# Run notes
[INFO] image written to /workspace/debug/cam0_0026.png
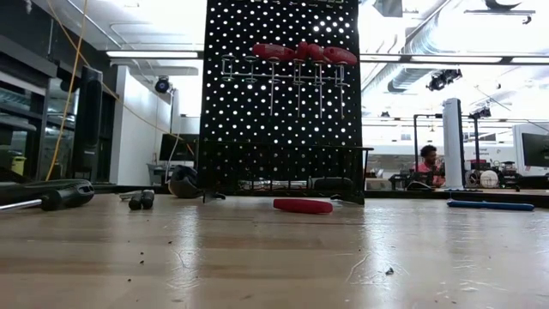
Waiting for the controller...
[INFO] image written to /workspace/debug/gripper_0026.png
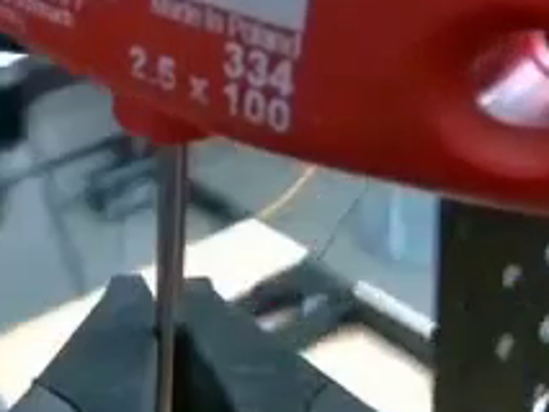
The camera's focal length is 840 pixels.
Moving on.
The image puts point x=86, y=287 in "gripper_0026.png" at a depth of 2162 millimetres.
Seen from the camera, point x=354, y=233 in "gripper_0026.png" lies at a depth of 2236 millimetres.
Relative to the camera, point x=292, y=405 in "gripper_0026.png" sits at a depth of 72 millimetres.
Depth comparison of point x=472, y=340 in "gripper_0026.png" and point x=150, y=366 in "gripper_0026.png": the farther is point x=472, y=340 in "gripper_0026.png".
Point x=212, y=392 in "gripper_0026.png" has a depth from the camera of 77 millimetres.
